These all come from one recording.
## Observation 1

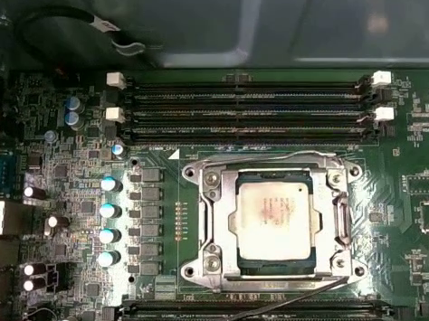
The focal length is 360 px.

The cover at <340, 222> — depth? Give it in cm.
19.3 cm
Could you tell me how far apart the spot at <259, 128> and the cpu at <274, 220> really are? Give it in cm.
5.4 cm
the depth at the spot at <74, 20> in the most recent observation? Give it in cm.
17.2 cm
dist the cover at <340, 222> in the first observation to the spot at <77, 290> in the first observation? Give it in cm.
15.0 cm
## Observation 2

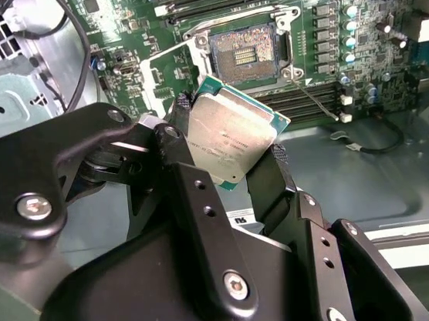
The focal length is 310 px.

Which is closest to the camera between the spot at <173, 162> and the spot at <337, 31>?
The spot at <173, 162>
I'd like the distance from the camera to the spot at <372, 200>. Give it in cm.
24.1 cm
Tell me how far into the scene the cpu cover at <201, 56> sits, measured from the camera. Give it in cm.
27.3 cm
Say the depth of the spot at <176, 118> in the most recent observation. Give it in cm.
13.2 cm
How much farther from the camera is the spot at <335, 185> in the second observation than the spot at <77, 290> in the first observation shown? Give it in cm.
6.8 cm
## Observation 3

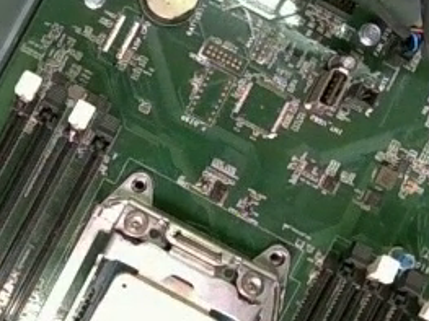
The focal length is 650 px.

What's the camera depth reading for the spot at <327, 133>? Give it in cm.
24.2 cm
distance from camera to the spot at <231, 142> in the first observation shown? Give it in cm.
20.8 cm
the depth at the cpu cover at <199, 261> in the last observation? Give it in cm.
23.0 cm
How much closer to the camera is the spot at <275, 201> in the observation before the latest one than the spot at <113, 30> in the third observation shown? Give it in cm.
9.8 cm
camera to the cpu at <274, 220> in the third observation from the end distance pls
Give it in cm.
19.2 cm
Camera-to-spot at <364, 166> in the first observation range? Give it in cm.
20.5 cm
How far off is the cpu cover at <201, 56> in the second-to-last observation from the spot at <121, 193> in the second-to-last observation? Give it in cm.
15.7 cm
